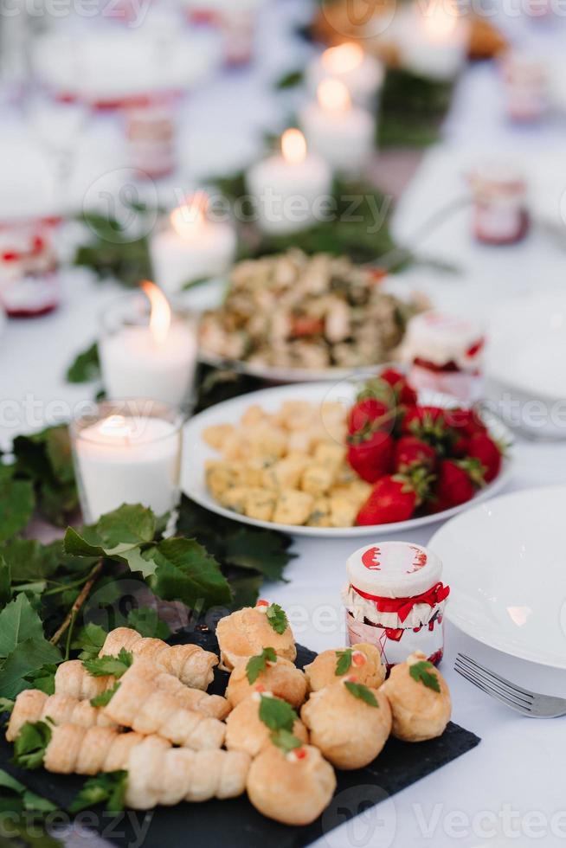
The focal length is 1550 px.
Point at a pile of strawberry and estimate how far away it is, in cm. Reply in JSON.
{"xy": [416, 452], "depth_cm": 116.5}
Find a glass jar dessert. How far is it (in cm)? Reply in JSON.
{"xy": [395, 600], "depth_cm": 98.1}
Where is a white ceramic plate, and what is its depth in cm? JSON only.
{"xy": [313, 396], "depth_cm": 136.7}
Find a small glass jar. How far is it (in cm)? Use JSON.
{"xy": [127, 458], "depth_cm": 117.6}
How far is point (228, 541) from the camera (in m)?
1.157
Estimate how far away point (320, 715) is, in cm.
91.2
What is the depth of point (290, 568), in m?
1.162
